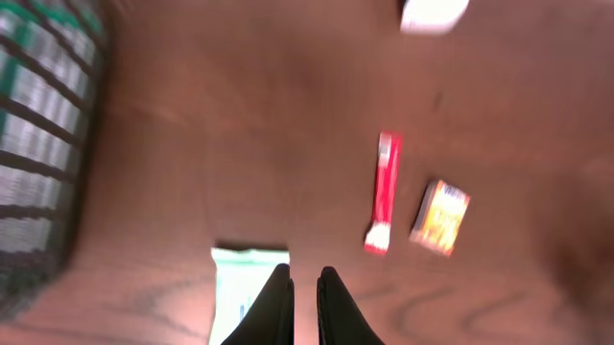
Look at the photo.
Looking through the camera, the surface at x=369, y=287 is about 39.2 cm away.
The z-distance from the camera to the surface at x=37, y=299 is 32.9 cm.
A straight line from the surface at x=496, y=263 to the surface at x=519, y=197 would be 10.2 cm long.
The surface at x=496, y=263 appears at a camera distance of 42.7 cm.
Looking through the camera, the surface at x=519, y=197 is about 44.9 cm away.
Of the pair the surface at x=179, y=252 and the surface at x=452, y=92, the one farther out is the surface at x=452, y=92.
